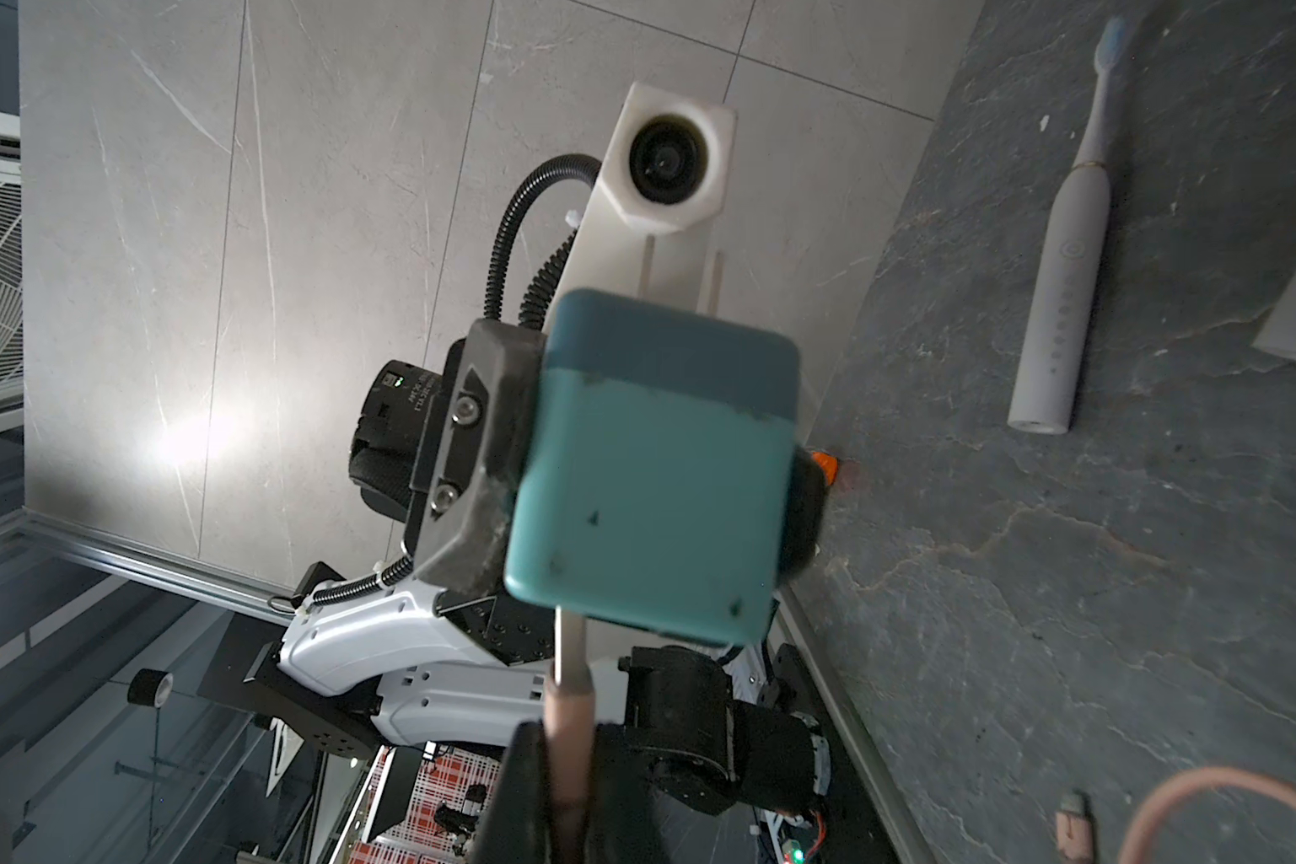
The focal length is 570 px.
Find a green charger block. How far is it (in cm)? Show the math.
Pixel: (645, 535)
Edges: (531, 443), (786, 493)
Span in pixels = √((786 − 531)² + (493 − 443)²) = 260 px
True span ≈ 3.7 cm
Depth = focal length × true span / span in pixels = 570 × 3.7 / 260 = 8.1 cm
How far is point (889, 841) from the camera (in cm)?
32.8
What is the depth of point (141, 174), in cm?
62.0
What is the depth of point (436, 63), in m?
0.576
